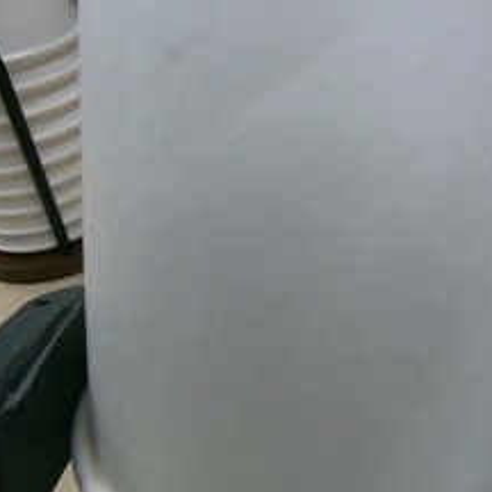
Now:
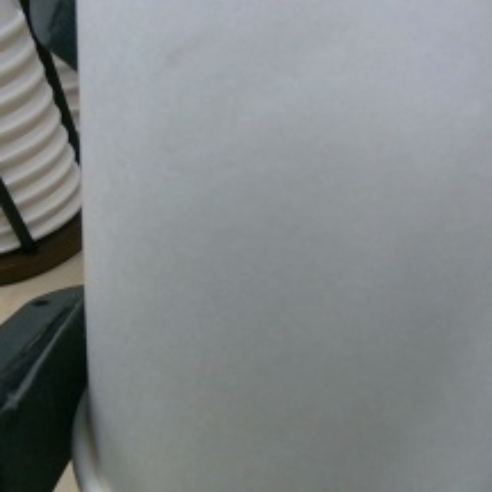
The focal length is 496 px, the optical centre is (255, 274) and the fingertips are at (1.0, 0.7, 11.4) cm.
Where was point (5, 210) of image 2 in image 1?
[46, 209]
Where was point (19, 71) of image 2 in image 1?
[75, 76]
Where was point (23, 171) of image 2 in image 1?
[69, 173]
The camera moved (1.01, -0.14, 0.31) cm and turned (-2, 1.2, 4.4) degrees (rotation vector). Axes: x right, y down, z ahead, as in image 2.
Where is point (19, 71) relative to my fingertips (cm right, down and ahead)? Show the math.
Same point in image 1: (75, 76)
Lens distortion: small
With the camera's turn undone = (75, 76) rotated by (2, -1.2, -4.4) degrees = (45, 69)
Shift in x = 45 − 19 = 26 px
Pixels from centre = 45 − 255 = -210 px
Depth = (focal length × move right − pixels from centre × move ahead) ÷ shift = (496 × 1.01 − (-210) × 0.31) ÷ 26 = (500.96 − (-65.1)) ÷ 26 = 566.06 ÷ 26 = 21.8 cm
Right of the camera = (x − centre x) × depth ÷ focal length = (19 − 255) × 21.8 ÷ 496 = -10.4 cm
Down from the camera = (y − centre y) × depth ÷ focal length = (71 − 274) × 21.8 ÷ 496 = -8.9 cm
Offset = (right, down, depth) − fingertips = (-10.4, -8.9, 21.8) − (1.0, 0.7, 11.4) = (-11.4, -9.6, 10.4) cm
Between the fingers? no
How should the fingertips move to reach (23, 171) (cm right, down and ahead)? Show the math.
Same point in image 1: (69, 173)
Lens distortion: small
With the camera's turn undone = (69, 173) rotated by (2, -1.2, -4.4) degrees = (48, 169)
Shift in x = 48 − 23 = 25 px
Pixels from centre = 48 − 255 = -207 px
Depth = (focal length × move right − pixels from centre × move ahead) ÷ shift = (496 × 1.01 − (-207) × 0.31) ÷ 25 = (500.96 − (-64.17)) ÷ 25 = 565.13 ÷ 25 = 22.6 cm
Right of the camera = (x − centre x) × depth ÷ focal length = (23 − 255) × 22.6 ÷ 496 = -10.6 cm
Down from the camera = (y − centre y) × depth ÷ focal length = (171 − 274) × 22.6 ÷ 496 = -4.7 cm
Offset = (right, down, depth) − fingertips = (-10.6, -4.7, 22.6) − (1.0, 0.7, 11.4) = (-11.6, -5.4, 11.2) cm
Between the fingers? no
